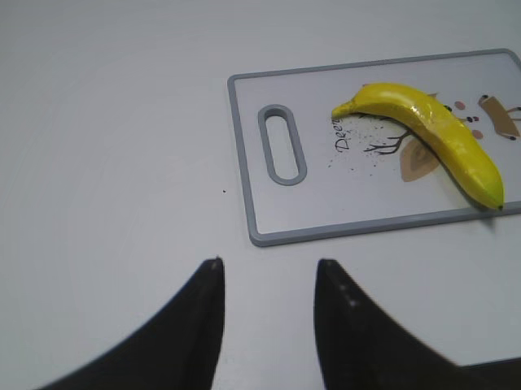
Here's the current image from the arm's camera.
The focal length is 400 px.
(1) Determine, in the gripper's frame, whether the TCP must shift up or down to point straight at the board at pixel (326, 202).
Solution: Down
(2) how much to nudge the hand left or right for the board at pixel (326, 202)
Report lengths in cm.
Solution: Right by 5.8 cm
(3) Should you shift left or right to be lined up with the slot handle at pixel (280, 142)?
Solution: Right
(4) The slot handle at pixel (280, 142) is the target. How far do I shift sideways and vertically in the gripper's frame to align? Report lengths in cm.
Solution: Right by 1.5 cm, down by 3.6 cm
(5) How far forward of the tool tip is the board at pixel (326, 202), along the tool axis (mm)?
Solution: 249 mm
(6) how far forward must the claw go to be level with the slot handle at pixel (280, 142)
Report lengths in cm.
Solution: 31.4 cm
